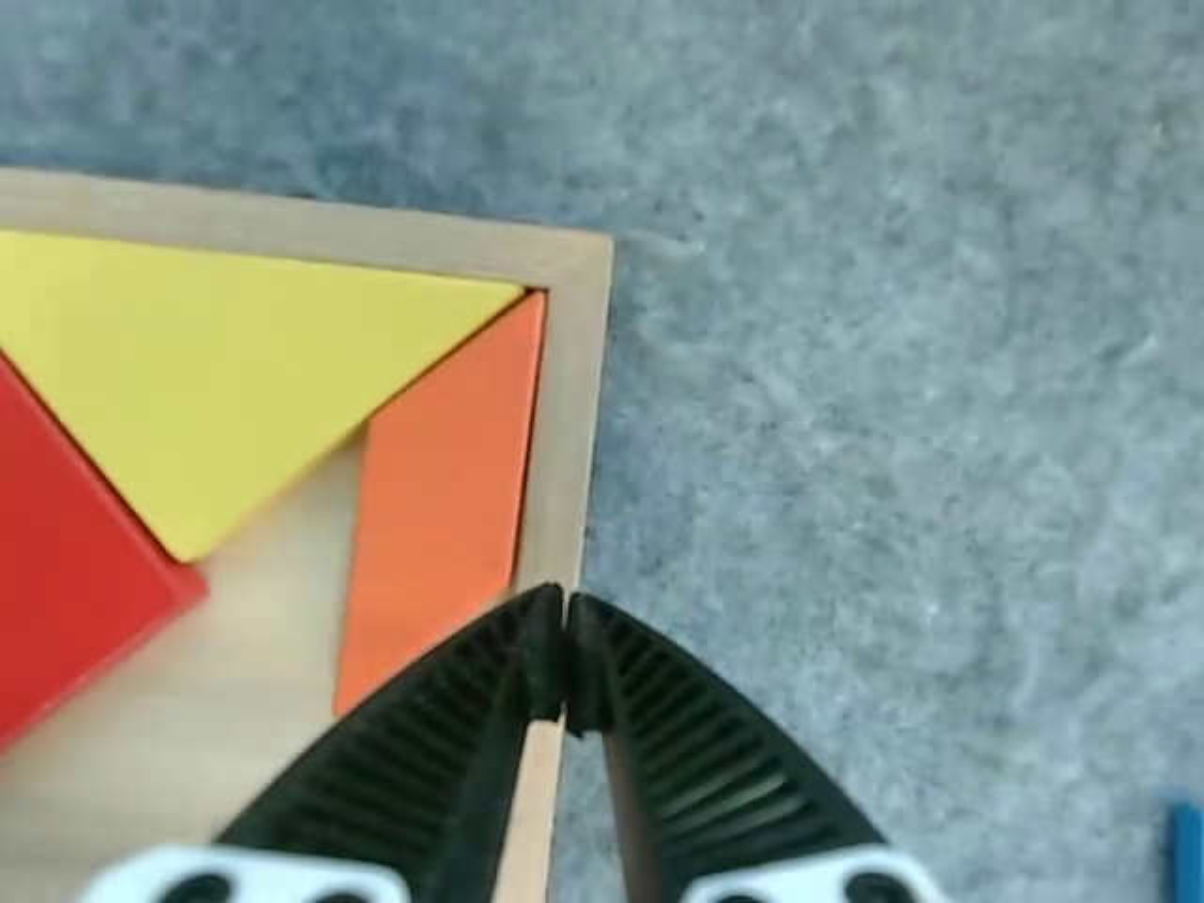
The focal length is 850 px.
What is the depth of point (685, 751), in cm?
9.1
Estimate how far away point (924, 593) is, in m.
0.15
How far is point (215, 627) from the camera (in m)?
0.14
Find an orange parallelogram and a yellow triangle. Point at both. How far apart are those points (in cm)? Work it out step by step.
Orange parallelogram: at (444, 459), depth ≈ 13.3 cm
Yellow triangle: at (207, 371), depth ≈ 13.2 cm
Difference across the image ≈ 3.9 cm
Depth difference = 13.3 - 13.2 = 0.1 cm
Straight-line distance = √(difference across the image² + depth difference²) = √(3.9² + 0.1²) = 3.9 cm
